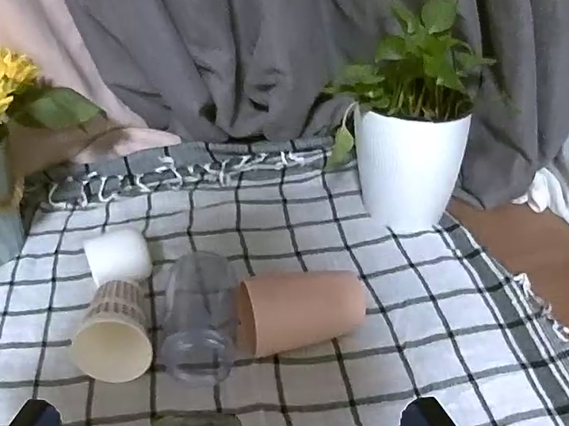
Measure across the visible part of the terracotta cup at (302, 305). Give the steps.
True size: about 6.8 cm
Edges: (297, 272), (309, 347)
Apparent size = sqrt((309 - 297)^2 + (347 - 272)^2) = 76 px
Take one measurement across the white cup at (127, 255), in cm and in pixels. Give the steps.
True size: about 6.5 cm
Edges: (89, 265), (148, 250)
Apparent size = sqrt((148 - 89)^2 + (265 - 250)^2) = 61 px
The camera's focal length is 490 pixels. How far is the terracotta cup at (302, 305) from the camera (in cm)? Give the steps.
Distance = focal length * true size / apparent size = 490 * 6.8 / 76 = 43.8 cm
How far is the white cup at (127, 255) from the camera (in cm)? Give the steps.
Distance = focal length * true size / apparent size = 490 * 6.5 / 61 = 52.2 cm
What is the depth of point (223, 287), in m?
0.446
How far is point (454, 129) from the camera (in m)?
0.467
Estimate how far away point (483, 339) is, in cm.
43.0
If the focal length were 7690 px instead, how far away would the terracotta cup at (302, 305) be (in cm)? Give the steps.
Distance = focal length * true size / apparent size = 7690 * 6.8 / 76 = 688.1 cm
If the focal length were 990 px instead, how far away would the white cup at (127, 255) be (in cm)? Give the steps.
Distance = focal length * true size / apparent size = 990 * 6.5 / 61 = 105.5 cm
